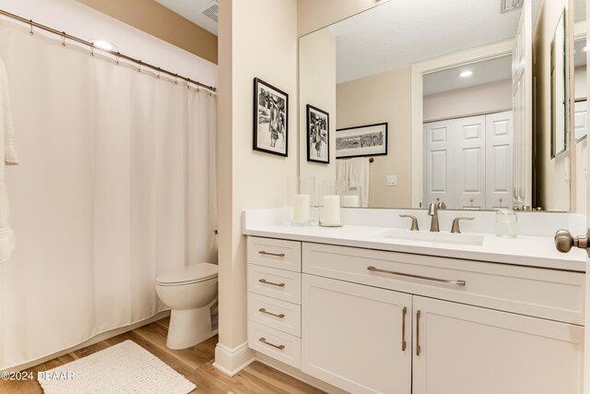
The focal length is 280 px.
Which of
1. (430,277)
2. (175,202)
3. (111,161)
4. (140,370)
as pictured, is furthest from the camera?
(175,202)

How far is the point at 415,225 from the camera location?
1600mm

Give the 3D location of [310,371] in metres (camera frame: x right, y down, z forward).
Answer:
(0.08, 0.87, 1.41)

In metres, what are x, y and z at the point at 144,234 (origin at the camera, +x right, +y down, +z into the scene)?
(-1.16, 0.29, 2.17)

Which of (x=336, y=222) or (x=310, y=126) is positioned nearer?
(x=336, y=222)

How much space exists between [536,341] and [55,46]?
274 centimetres

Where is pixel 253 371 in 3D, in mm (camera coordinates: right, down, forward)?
(-237, 1006, 1635)

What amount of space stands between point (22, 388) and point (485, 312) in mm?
2232

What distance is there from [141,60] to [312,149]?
4.93 feet

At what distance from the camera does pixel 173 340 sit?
6.20 feet

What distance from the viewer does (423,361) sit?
3.61 feet

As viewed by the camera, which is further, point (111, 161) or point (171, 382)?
point (111, 161)

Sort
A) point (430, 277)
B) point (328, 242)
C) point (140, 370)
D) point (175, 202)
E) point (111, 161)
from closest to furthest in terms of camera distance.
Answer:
point (430, 277), point (328, 242), point (140, 370), point (111, 161), point (175, 202)

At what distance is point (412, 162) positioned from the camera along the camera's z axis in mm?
1719

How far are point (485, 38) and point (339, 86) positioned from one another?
2.80 ft

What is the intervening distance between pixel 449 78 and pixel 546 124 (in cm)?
52

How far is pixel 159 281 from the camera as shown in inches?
73.9

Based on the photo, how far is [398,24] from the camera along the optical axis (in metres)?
1.78

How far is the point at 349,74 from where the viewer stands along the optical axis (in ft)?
6.41

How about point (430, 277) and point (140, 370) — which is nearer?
point (430, 277)

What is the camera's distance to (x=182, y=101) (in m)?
2.40

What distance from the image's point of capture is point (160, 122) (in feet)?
7.45

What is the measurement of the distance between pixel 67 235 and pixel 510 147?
2.59 meters
